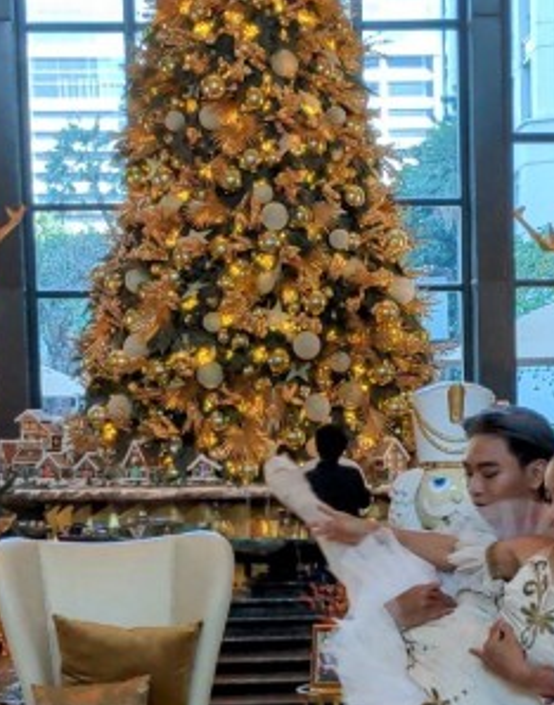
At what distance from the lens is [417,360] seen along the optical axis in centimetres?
1115

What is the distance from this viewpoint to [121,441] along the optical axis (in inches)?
432

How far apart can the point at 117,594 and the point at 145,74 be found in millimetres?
5469

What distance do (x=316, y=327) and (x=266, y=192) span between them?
0.88m

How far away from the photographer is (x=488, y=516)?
3.34 m

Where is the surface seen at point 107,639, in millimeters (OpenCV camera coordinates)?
(-613, 1039, 6269)

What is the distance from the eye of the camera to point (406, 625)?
334cm

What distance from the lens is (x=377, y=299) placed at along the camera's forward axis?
11.1 metres

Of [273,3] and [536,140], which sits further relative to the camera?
[536,140]

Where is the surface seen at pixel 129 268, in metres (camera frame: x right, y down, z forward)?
(-0.93, -0.52, 11.03)

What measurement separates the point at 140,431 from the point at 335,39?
9.08 feet

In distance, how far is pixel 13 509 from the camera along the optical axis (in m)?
10.1

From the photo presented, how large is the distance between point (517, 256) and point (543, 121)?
1.21 m

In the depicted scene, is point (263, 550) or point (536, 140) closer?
point (263, 550)

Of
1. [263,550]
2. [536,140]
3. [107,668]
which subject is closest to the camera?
[107,668]

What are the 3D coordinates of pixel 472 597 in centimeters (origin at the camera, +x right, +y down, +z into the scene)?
(38, 47, 333)

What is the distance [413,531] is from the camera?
3.47 metres

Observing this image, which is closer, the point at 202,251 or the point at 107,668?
the point at 107,668

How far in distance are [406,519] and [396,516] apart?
0.18 feet

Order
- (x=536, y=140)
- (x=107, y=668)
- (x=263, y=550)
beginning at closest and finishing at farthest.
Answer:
(x=107, y=668)
(x=263, y=550)
(x=536, y=140)

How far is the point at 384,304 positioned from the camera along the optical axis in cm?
1100

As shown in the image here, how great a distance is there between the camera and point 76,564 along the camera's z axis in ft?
21.5

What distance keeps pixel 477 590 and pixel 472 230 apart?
1231cm
